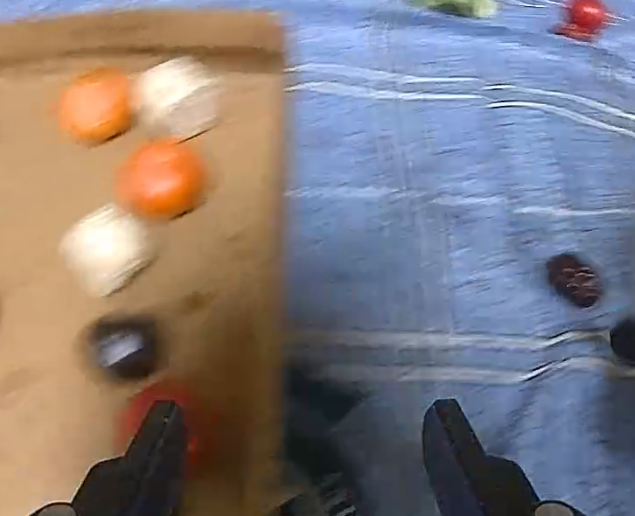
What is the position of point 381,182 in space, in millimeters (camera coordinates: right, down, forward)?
(30, -35, 245)

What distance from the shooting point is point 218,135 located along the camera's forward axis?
25.0 centimetres

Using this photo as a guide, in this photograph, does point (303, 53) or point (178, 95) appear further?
point (303, 53)

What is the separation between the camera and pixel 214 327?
0.655 ft

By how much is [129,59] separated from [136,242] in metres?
0.132

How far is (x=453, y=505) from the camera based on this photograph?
0.088 m

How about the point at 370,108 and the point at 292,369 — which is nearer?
the point at 292,369

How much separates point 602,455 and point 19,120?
1.052 ft

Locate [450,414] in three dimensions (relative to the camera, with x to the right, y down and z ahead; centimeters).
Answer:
(2.7, 3.2, 10.5)

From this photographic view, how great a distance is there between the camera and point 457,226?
235mm

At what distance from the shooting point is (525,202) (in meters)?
0.247

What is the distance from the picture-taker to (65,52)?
259 millimetres

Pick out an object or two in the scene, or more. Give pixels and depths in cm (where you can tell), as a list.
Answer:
- dark red date [574, 279]: 21.4 cm
- cardboard tray [275, 172]

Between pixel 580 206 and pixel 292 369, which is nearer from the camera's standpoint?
pixel 292 369

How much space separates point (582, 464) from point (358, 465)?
91 millimetres

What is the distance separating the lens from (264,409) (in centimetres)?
15.8

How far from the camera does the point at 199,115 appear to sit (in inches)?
9.39

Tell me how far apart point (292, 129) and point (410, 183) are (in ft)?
0.210
